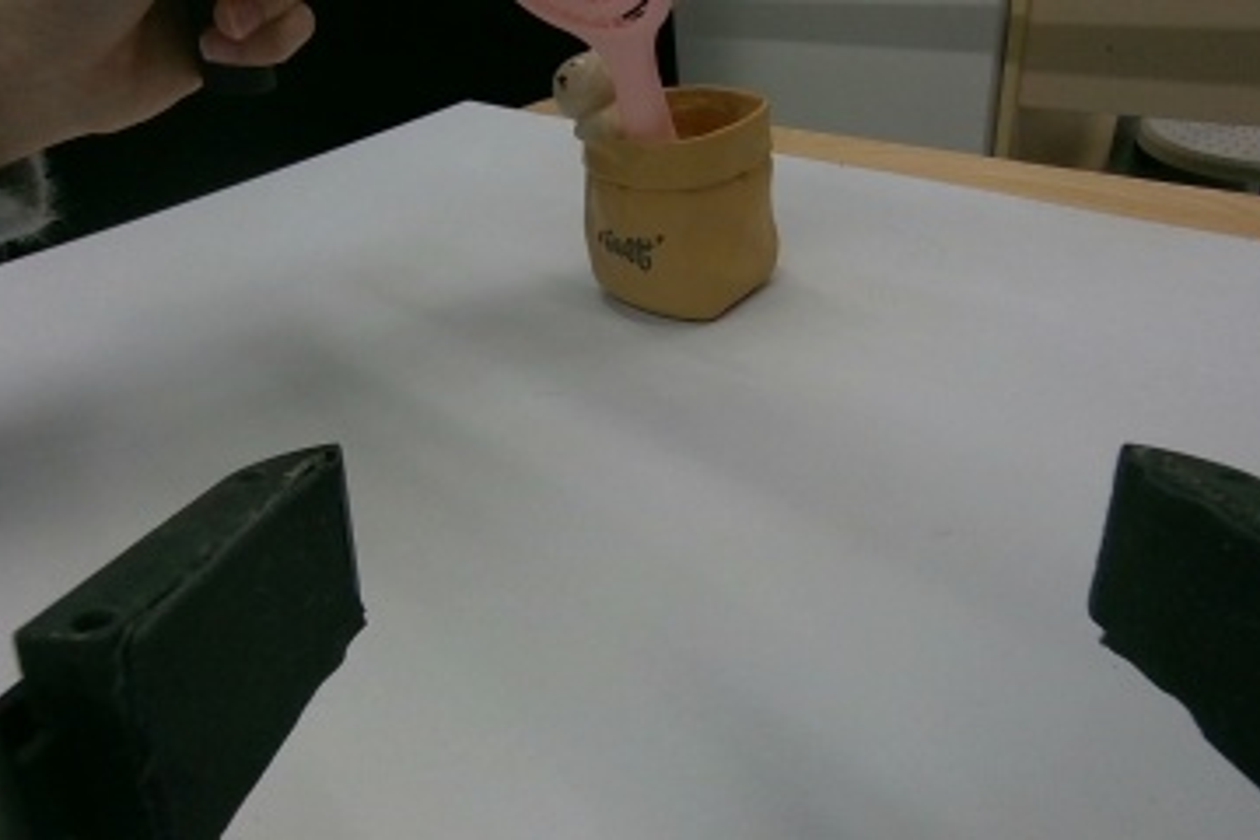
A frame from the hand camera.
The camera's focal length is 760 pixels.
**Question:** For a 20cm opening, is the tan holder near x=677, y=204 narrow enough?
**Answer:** yes

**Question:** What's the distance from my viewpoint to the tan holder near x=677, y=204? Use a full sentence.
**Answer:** The camera sees the tan holder near x=677, y=204 at a depth of 29cm.

